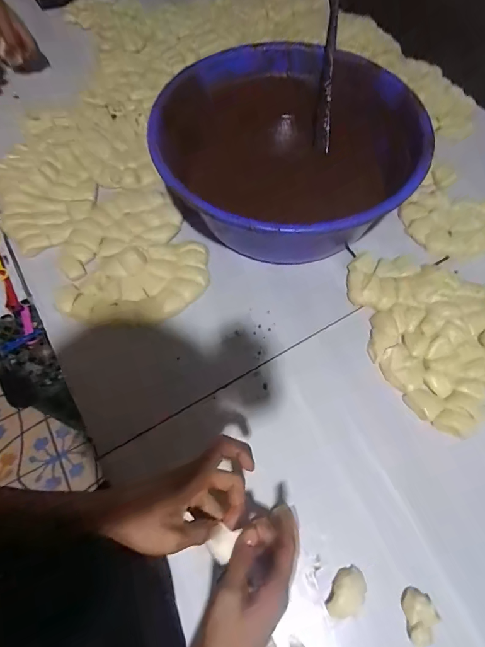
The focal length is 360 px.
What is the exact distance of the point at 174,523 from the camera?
33.9cm

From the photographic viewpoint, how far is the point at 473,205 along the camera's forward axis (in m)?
0.62

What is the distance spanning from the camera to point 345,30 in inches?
37.07

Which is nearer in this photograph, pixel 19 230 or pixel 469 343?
pixel 469 343

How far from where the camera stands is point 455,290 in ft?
1.82

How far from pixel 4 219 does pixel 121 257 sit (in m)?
0.23

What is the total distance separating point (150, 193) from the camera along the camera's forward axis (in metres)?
0.68

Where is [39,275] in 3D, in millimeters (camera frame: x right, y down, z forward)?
(-327, -76, 609)

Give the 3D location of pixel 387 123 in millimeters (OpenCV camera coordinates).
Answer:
(255, -346, 622)

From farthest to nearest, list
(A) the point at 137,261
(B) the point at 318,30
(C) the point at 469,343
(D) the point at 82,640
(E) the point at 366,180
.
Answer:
(B) the point at 318,30 > (E) the point at 366,180 > (A) the point at 137,261 > (C) the point at 469,343 > (D) the point at 82,640

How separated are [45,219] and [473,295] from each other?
0.73 m

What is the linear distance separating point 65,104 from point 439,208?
2.657ft

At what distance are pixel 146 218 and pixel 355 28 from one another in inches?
31.24

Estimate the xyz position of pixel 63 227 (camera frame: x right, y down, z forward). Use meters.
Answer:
(-0.305, -0.163, 0.647)

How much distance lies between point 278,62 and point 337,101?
0.419 ft

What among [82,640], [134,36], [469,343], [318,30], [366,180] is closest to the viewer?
[82,640]

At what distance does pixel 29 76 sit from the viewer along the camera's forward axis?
0.88m

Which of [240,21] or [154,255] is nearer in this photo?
[154,255]

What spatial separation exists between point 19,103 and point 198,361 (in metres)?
0.76

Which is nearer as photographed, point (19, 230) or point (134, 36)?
point (19, 230)

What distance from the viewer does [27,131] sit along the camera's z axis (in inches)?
29.01

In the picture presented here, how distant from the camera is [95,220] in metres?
0.65

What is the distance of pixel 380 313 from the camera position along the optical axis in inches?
21.70
